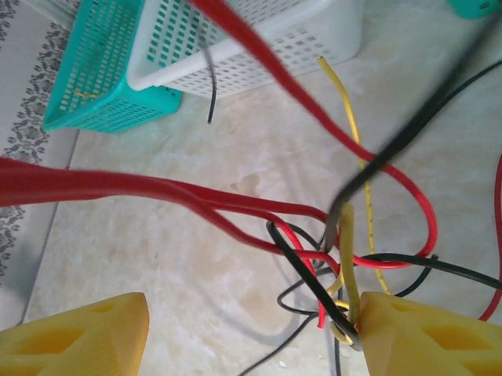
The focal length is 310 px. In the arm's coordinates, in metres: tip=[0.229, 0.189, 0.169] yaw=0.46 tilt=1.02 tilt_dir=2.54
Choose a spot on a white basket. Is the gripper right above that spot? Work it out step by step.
White basket: pixel (293, 23)
Where the gripper would land: (397, 311)
Offset right in the picture ~ -0.007 m
Offset up in the picture ~ 0.178 m
Picture right, in the arm's axes = (cos(yaw), sin(yaw)) = (cos(0.46), sin(0.46)) = (0.896, 0.444)
Picture up, in the arm's axes = (-sin(yaw), cos(yaw)) = (-0.444, 0.896)
Move = offset right * picture right + offset up * picture up = -0.007 * (0.896, 0.444) + 0.178 * (-0.444, 0.896) = (-0.085, 0.156) m
New position = tip + move = (0.229, 0.189) + (-0.085, 0.156) = (0.144, 0.345) m
Distance to move = sqrt((-0.085)**2 + 0.156**2) = 0.178 m
Lined up (within 0.02 m)? 0.178 >= 0.02, so no
